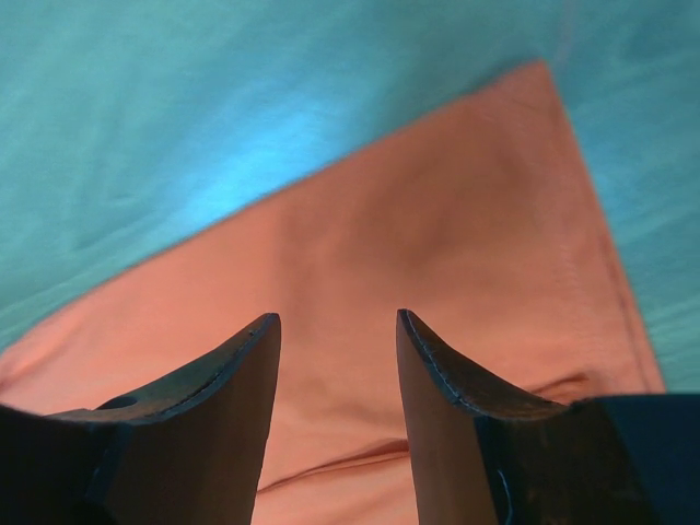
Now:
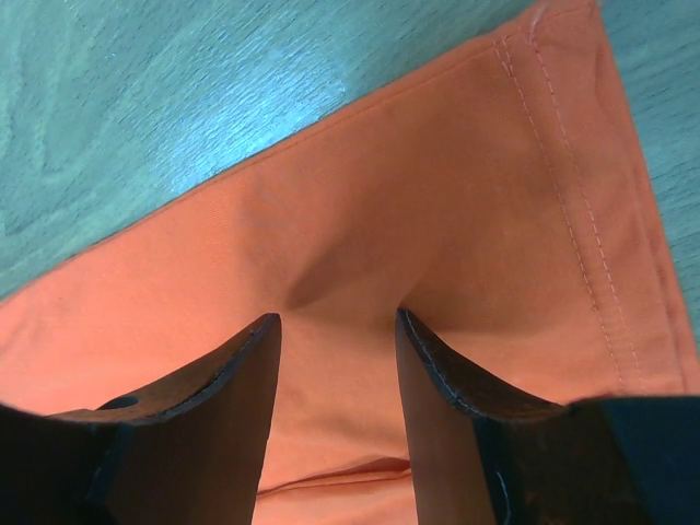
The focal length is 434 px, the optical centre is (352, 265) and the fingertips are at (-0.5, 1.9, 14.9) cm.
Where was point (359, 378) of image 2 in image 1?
[374, 369]
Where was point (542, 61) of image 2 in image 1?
[514, 115]
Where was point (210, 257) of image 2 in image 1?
[253, 266]
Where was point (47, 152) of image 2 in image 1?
[121, 181]
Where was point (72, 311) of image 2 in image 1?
[128, 315]
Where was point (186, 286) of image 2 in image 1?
[230, 290]
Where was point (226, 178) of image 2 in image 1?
[271, 199]
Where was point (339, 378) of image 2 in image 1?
[357, 369]
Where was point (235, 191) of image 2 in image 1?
[278, 209]
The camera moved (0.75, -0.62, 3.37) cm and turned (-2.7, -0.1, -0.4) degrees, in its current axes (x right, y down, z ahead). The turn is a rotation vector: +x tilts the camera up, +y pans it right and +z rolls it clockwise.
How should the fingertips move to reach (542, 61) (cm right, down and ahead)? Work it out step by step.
Same point in image 1: (514, 115)
Lens distortion: small
Without the rotation = (514, 115) rotated by (2.7, 0.1, 0.4) degrees = (519, 93)
Shift in y = 93 - 61 = 32 px
Pixels from centre = 93 - 265 = -172 px
Depth = (focal length * move down - pixels from centre * move ahead) / shift = (434 * (-0.62) - (-172) * 3.37) / 32 = (-269.08 - (-579.64)) / 32 = 310.56 / 32 = 9.7 cm
Right of the camera = (x - centre x) * depth / focal length = (542 - 352) * 9.7 / 434 = 4.2 cm
Down from the camera = (y - centre y) * depth / focal length = (61 - 265) * 9.7 / 434 = -4.6 cm
From the fingertips = (right, down, depth) - fingertips = (4.2, -4.6, 9.7) - (-0.5, 1.9, 14.9) = (4.7, -6.5, -5.2) cm
Between the fingers? no
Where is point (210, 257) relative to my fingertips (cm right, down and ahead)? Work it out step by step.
Same point in image 1: (253, 266)
Lens distortion: small
Without the rotation = (253, 266) rotated by (2.7, 0.1, 0.4) degrees = (254, 245)
Shift in x = 254 - 210 = 44 px
Pixels from centre = 254 - 352 = -98 px
Depth = (focal length * move right - pixels from centre * move ahead) / shift = (434 * 0.75 - (-98) * 3.37) / 44 = (325.5 - (-330.26)) / 44 = 655.76 / 44 = 14.9 cm
Right of the camera = (x - centre x) * depth / focal length = (210 - 352) * 14.9 / 434 = -4.9 cm
Down from the camera = (y - centre y) * depth / focal length = (257 - 265) * 14.9 / 434 = -0.3 cm
From the fingertips = (right, down, depth) - fingertips = (-4.9, -0.3, 14.9) - (-0.5, 1.9, 14.9) = (-4.4, -2.2, 0.0) cm
Between the fingers? no
